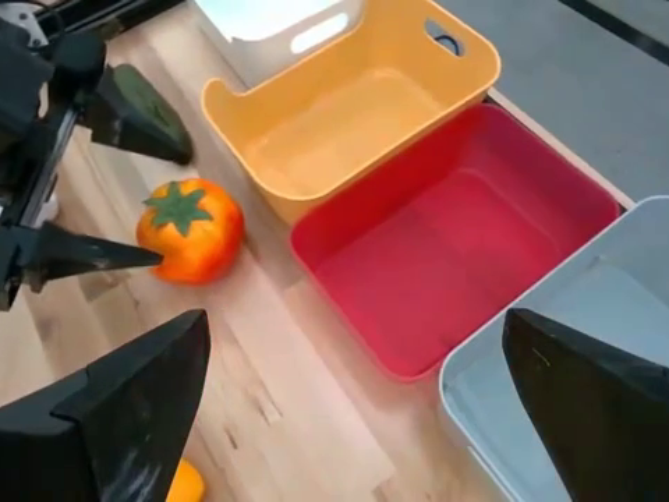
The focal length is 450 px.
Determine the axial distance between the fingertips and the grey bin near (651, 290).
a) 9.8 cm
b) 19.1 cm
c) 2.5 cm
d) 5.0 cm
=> b) 19.1 cm
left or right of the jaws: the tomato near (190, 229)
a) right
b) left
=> b) left
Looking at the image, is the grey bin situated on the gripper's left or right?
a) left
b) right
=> b) right
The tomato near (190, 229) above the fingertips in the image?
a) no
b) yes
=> b) yes
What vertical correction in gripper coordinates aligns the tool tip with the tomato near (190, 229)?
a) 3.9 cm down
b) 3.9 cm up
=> a) 3.9 cm down
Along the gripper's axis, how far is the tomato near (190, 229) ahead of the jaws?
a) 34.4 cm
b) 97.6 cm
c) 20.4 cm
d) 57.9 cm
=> c) 20.4 cm
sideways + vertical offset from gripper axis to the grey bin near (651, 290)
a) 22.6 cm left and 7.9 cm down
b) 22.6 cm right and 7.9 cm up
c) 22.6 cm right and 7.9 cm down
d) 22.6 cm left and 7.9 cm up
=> c) 22.6 cm right and 7.9 cm down
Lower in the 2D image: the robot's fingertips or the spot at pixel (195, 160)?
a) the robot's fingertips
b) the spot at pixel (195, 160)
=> a) the robot's fingertips
